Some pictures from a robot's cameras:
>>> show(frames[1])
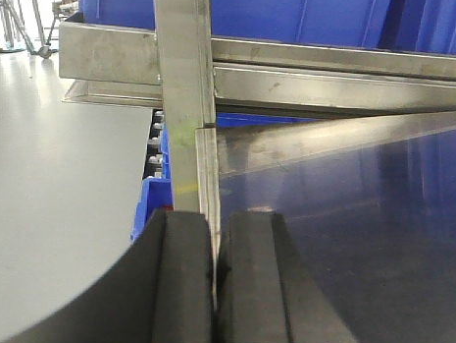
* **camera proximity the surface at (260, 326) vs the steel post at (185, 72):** The surface at (260, 326).
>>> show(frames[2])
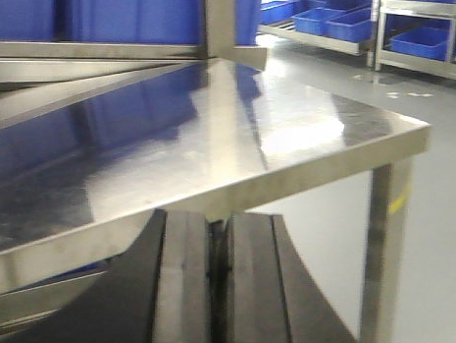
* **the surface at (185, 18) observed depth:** 104.2 centimeters.
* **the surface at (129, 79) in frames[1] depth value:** 59.4 centimeters.
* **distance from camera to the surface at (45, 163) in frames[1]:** 215.8 centimeters.
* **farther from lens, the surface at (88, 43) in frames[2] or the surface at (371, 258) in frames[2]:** The surface at (88, 43) in frames[2].
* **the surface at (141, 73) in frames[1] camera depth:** 59.2 centimeters.
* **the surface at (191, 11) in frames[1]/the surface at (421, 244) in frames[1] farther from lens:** The surface at (191, 11) in frames[1].
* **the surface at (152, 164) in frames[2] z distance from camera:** 52.4 centimeters.
